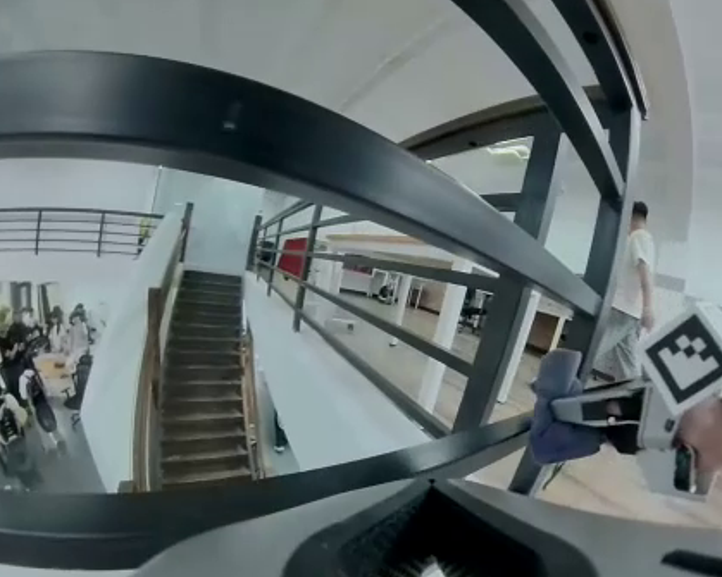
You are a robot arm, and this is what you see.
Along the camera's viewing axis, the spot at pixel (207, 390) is 355cm out.
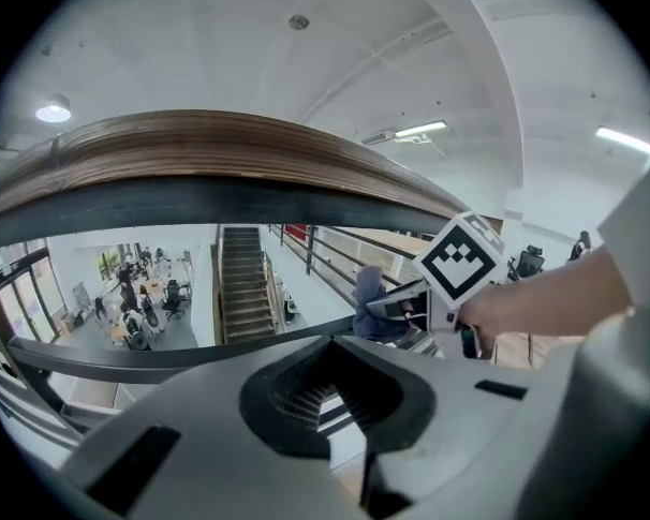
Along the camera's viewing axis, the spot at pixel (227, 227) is 509cm out.
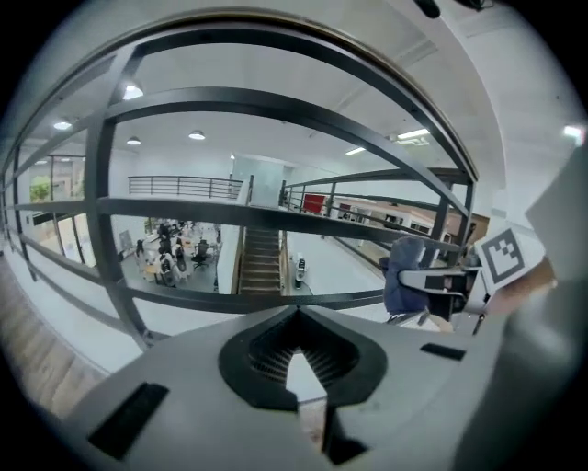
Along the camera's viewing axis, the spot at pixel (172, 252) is 377cm out.
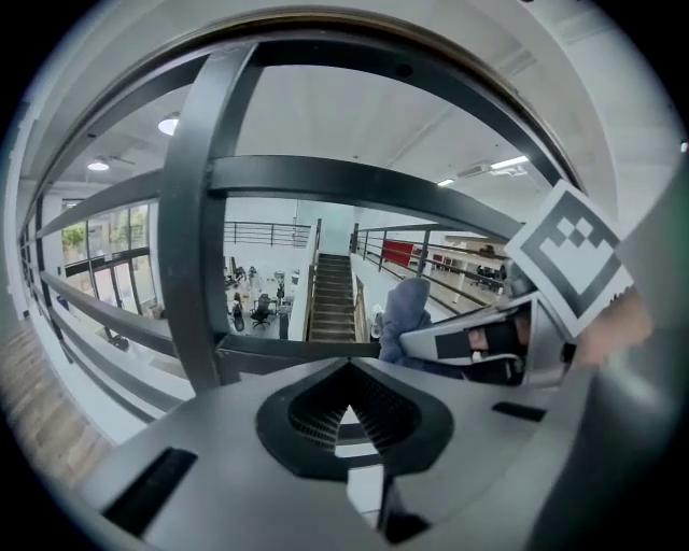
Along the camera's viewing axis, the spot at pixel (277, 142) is 395cm out.
